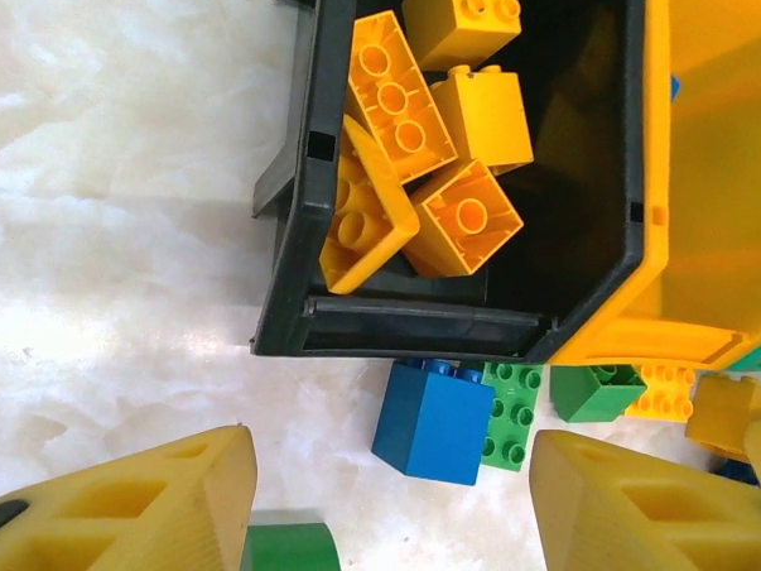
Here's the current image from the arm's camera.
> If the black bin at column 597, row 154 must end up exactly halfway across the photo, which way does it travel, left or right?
left
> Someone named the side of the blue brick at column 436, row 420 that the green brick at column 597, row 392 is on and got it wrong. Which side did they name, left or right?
left
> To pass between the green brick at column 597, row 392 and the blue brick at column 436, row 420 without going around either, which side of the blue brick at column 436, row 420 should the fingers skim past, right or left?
right
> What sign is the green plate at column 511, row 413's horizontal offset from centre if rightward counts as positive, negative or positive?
positive
